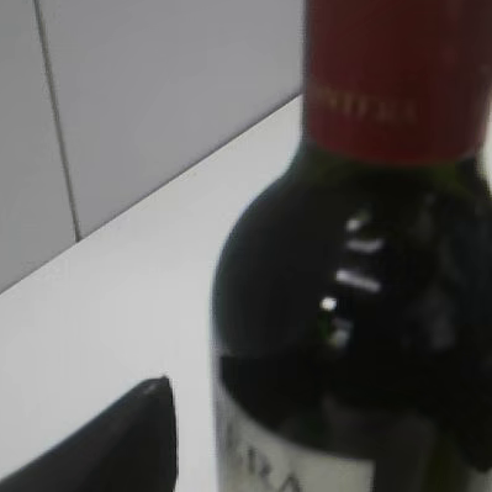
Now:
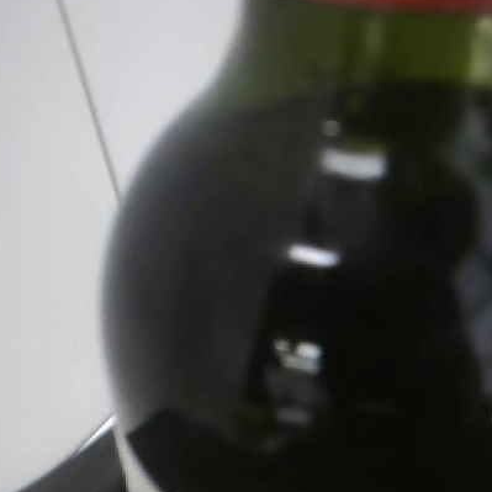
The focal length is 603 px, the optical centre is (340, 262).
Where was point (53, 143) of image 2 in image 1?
out of view
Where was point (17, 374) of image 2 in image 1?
out of view
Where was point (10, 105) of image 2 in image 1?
out of view
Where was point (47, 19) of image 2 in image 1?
out of view
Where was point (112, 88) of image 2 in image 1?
out of view
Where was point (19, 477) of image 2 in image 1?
out of view
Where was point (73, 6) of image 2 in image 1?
out of view
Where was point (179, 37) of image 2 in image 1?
out of view
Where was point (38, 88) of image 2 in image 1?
out of view
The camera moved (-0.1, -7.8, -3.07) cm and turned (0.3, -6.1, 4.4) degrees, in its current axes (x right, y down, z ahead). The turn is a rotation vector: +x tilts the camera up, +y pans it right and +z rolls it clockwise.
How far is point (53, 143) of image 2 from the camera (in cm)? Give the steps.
Match in image 1: out of view, so can't triangulate
Estimated depth: about 32.7 cm
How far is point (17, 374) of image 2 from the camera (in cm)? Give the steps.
Match in image 1: out of view, so can't triangulate
Estimated depth: about 33.0 cm
